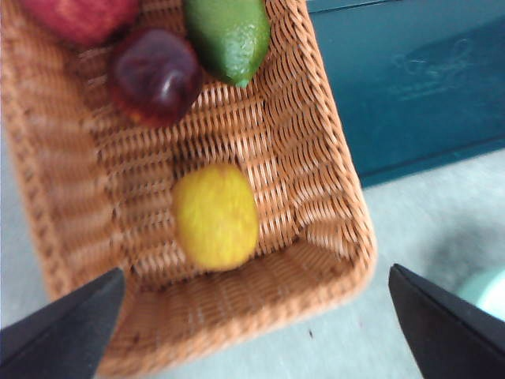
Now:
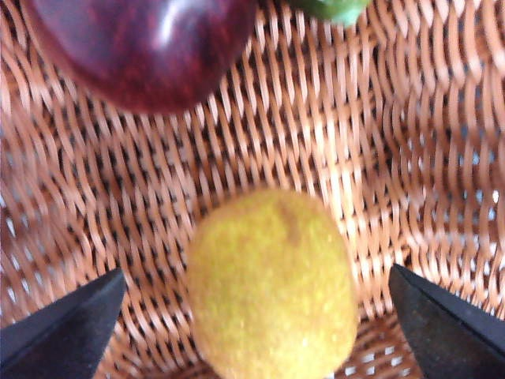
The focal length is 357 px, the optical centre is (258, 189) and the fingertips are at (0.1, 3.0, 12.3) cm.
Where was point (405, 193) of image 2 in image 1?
[287, 175]
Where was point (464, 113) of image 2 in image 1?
[306, 125]
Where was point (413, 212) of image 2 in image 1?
[292, 184]
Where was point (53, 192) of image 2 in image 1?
[95, 175]
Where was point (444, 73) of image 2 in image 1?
[296, 108]
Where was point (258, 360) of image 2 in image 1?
[209, 239]
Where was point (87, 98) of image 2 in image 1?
[116, 126]
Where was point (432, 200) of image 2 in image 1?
[299, 174]
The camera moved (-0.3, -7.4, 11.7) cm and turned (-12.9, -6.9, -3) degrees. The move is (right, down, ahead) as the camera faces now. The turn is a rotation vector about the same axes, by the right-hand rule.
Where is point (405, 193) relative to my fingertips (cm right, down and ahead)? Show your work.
In image 1: (287, 175)
Lens distortion: small
With the camera's turn undone = (287, 175) rotated by (12.9, 6.9, 3) degrees = (336, 94)
Parallax in y = 94 - 193 = -99 px
Pixels from centre = 94 - 189 = -95 px
Depth = (focal length * move down - pixels from centre * move ahead) / parallax = (357 * (-7.4) - (-95) * 11.7) / (-99) = (-2641.8 - (-1111.5)) / (-99) = -1530.3 / (-99) = 15.5 cm
Right of the camera = (x - centre x) * depth / focal length = (405 - 258) * 15.5 / 357 = 6.4 cm
Down from the camera = (y - centre y) * depth / focal length = (193 - 189) * 15.5 / 357 = 0.2 cm
From the fingertips = (right, down, depth) - fingertips = (6.4, 0.2, 15.5) - (0.1, 3.0, 12.3) = (6.3, -2.8, 3.2) cm
Is that point where the fingertips would close? no
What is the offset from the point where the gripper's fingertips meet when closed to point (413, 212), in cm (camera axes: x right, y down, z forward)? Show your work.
In image 1: (292, 184)
Lens distortion: small
With the camera's turn undone = (292, 184) rotated by (12.9, 6.9, 3) degrees = (340, 104)
Parallax in y = 104 - 212 = -108 px
Pixels from centre = 104 - 189 = -85 px
Depth = (focal length * move down - pixels from centre * move ahead) / parallax = (357 * (-7.4) - (-85) * 11.7) / (-108) = (-2641.8 - (-994.5)) / (-108) = -1647.3 / (-108) = 15.3 cm
Right of the camera = (x - centre x) * depth / focal length = (413 - 258) * 15.3 / 357 = 6.6 cm
Down from the camera = (y - centre y) * depth / focal length = (212 - 189) * 15.3 / 357 = 1.0 cm
From the fingertips = (right, down, depth) - fingertips = (6.6, 1.0, 15.3) - (0.1, 3.0, 12.3) = (6.5, -2.0, 3.0) cm
Is that point where the fingertips would close? no
